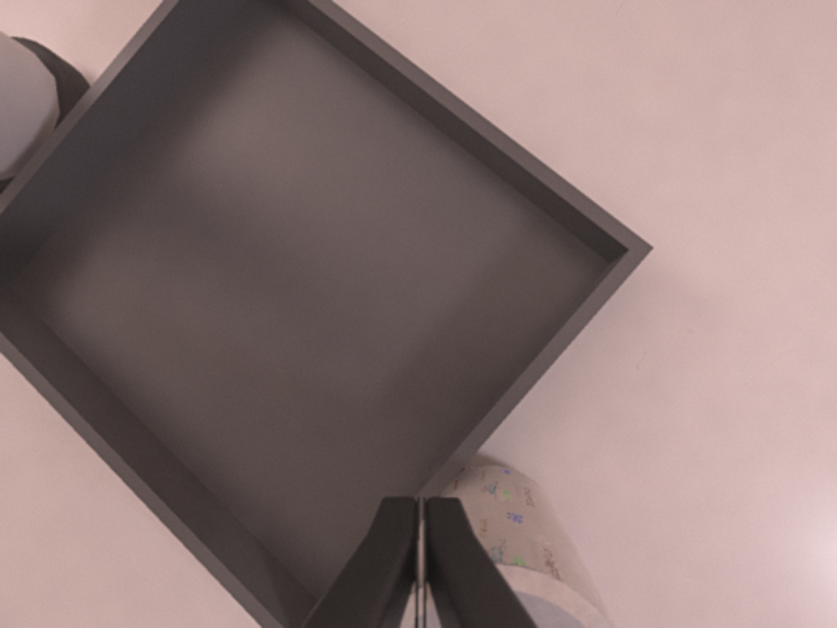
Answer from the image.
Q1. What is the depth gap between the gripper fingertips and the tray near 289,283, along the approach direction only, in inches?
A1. 5.0 in

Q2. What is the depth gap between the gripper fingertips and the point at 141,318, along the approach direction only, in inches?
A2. 5.3 in

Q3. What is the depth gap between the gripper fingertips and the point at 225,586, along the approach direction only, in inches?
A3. 3.1 in

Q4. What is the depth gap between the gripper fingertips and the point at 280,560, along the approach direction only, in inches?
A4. 4.3 in

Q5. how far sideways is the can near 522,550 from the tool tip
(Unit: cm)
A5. 2.7 cm right

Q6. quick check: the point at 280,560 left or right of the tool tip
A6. left

